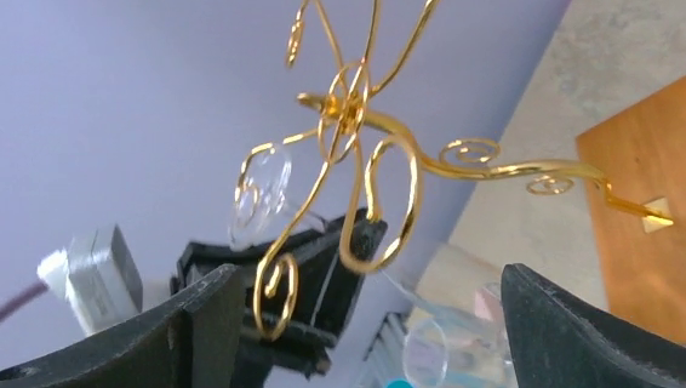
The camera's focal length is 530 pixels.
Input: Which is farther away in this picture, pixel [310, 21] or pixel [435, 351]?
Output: Pixel [310, 21].
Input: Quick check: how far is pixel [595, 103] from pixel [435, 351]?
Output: 0.31 meters.
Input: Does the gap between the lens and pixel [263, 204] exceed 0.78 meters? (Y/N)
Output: N.
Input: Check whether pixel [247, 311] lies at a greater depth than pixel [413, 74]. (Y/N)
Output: N.
